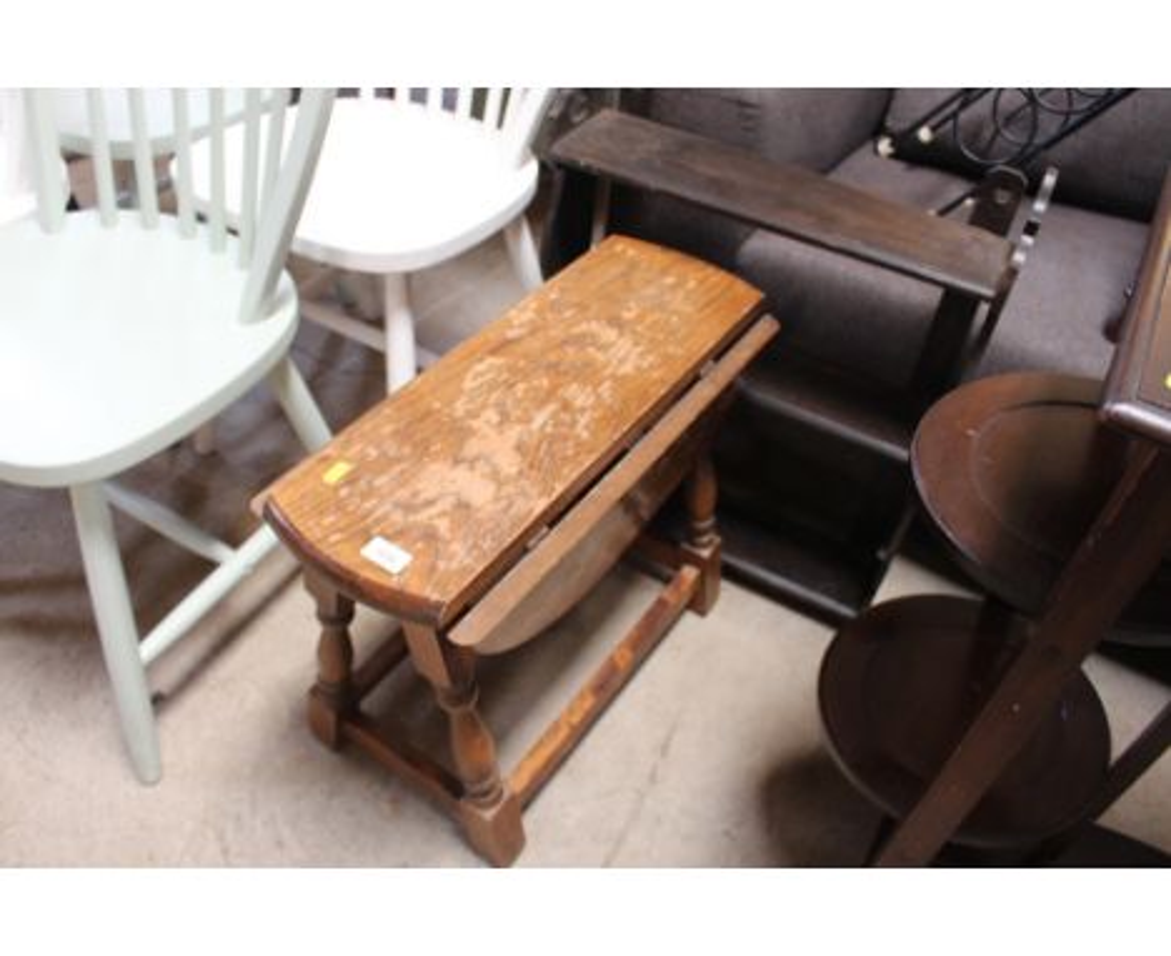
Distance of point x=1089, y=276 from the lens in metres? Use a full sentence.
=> Relative to the camera, point x=1089, y=276 sits at a depth of 1.62 meters.
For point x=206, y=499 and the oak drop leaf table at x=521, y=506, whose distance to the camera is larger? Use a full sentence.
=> Out of point x=206, y=499 and the oak drop leaf table at x=521, y=506, the one further from the camera is point x=206, y=499.
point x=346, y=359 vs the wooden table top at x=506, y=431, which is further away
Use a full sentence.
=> Out of point x=346, y=359 and the wooden table top at x=506, y=431, the one further from the camera is point x=346, y=359.
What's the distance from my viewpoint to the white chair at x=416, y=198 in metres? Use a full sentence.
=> From the viewpoint of this photo, the white chair at x=416, y=198 is 1.52 meters away.
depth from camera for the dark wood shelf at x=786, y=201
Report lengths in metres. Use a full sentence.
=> Looking through the camera, the dark wood shelf at x=786, y=201 is about 1.38 meters away.
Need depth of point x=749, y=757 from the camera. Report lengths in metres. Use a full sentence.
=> The estimated depth of point x=749, y=757 from the camera is 1.47 meters.
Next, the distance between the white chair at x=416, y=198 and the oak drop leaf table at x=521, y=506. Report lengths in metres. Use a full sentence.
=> A straight line from the white chair at x=416, y=198 to the oak drop leaf table at x=521, y=506 would be 0.55 meters long.
